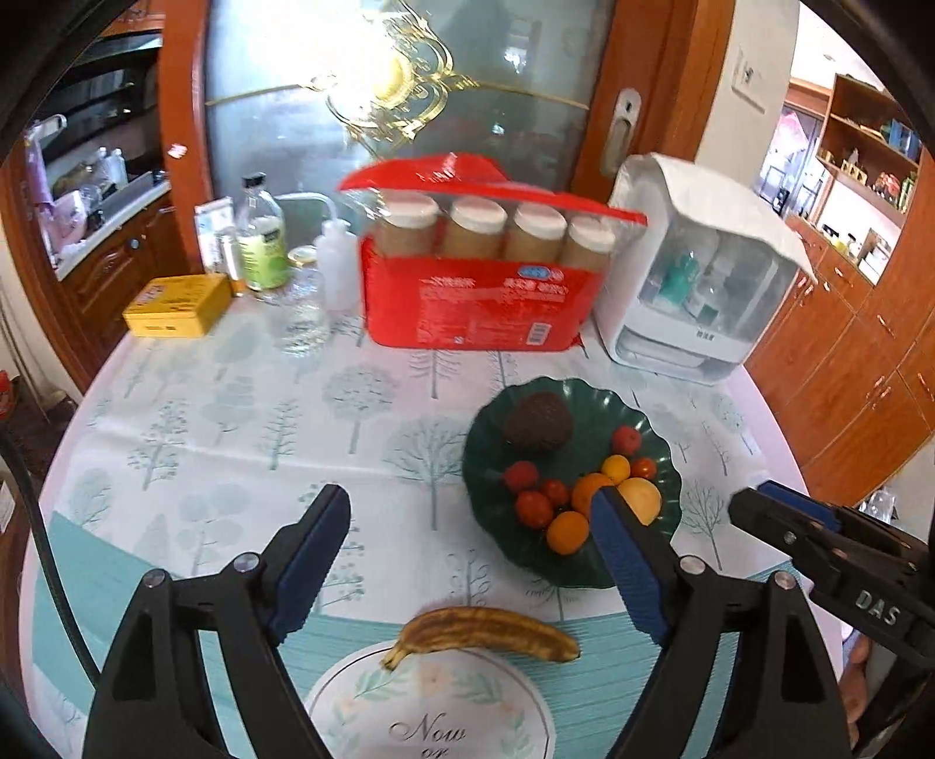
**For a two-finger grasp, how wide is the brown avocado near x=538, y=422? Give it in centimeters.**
6.9 cm.

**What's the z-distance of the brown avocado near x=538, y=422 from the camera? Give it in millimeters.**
340 mm.

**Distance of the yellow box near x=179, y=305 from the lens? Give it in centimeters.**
39.3 cm.

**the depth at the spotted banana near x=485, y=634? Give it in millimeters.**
225 mm.

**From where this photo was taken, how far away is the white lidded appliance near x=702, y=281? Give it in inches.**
15.2 in.

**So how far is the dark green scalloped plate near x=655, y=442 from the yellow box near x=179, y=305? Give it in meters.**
0.671 m.

